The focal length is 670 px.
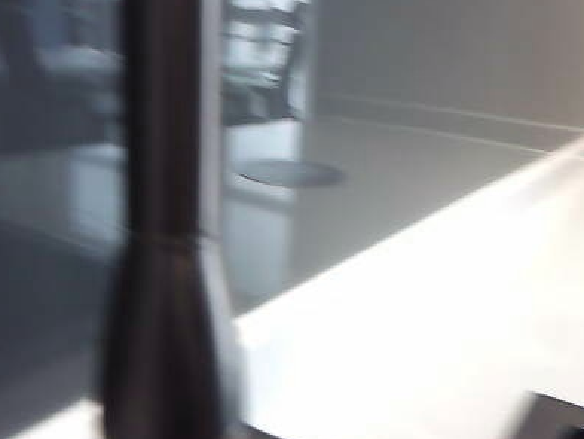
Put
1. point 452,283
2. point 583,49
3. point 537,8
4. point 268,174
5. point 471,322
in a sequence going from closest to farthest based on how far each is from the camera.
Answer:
point 268,174, point 471,322, point 452,283, point 537,8, point 583,49

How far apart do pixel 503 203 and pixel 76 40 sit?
546 millimetres

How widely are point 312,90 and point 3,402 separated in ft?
0.776

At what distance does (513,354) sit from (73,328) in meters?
0.294

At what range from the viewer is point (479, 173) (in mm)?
689

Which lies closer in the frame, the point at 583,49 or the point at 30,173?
the point at 30,173

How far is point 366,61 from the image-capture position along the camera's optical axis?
447mm

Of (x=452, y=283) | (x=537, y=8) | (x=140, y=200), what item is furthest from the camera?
(x=537, y=8)

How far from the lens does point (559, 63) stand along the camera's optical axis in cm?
86.4

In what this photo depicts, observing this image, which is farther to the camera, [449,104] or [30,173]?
[449,104]

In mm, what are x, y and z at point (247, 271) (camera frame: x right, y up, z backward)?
(-25, -29, -371)

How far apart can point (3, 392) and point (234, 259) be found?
140mm

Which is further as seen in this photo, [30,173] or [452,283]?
[452,283]

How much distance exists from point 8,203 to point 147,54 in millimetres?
115

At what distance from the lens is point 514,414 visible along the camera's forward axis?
1.215 feet

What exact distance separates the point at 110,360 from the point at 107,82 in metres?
0.130

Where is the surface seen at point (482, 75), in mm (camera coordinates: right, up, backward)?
(180, 137, -637)

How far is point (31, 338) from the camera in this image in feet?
0.831

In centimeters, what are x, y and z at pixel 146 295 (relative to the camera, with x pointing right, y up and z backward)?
(-3.5, -1.8, -16.1)

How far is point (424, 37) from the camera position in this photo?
51.7 centimetres

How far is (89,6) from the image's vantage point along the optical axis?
0.247 metres

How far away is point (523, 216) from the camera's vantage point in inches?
31.34

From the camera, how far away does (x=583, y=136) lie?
3.585 feet
